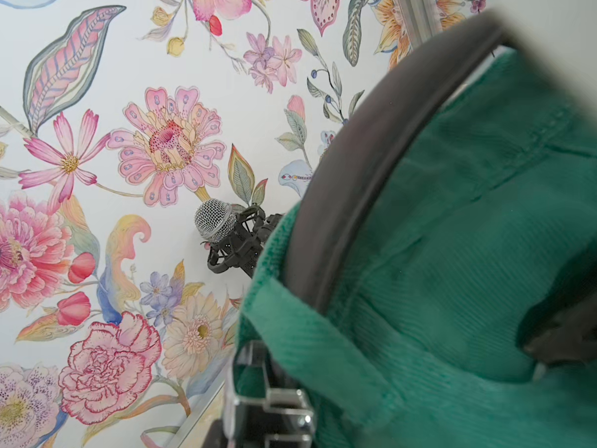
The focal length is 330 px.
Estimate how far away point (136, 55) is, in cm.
39.3
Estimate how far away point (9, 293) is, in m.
0.38
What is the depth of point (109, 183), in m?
0.41
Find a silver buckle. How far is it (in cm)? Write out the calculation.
Pixel: (270, 425)
Endpoints: (226, 436), (312, 440)
Size in the image = sqrt((312 - 226)^2 + (440 - 436)^2) = 86 px
Physical size ≈ 1.9 cm
Distance from the camera = focal length * physical size / size in the image = 330 * 1.9 / 86 = 7.3 cm
